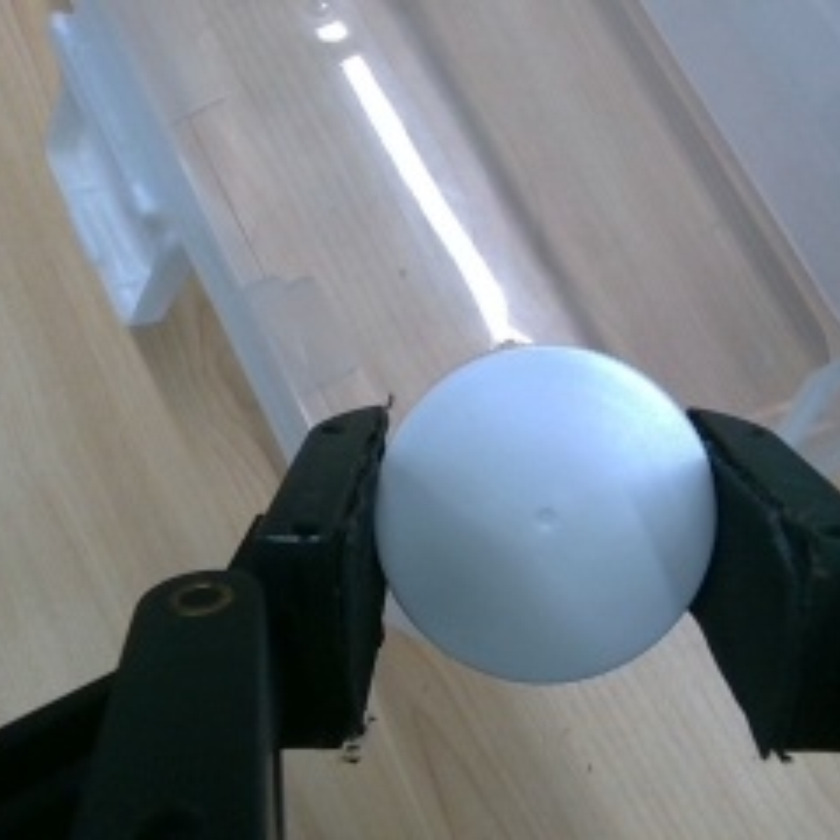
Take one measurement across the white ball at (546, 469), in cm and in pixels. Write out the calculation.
Actual size ≈ 3.8 cm
Edges: (546, 348), (546, 680)
Apparent size = 680 - 348 = 332 px
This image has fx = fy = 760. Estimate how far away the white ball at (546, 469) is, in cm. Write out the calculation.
Distance from the camera = focal length · actual size / apparent size = 760 · 3.8 / 332 = 8.7 cm
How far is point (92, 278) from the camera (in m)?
0.286
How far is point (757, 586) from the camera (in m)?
0.078
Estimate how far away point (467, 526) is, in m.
0.086
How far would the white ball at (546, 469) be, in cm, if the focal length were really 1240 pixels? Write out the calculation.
Distance from the camera = focal length · actual size / apparent size = 1240 · 3.8 / 332 = 14.2 cm
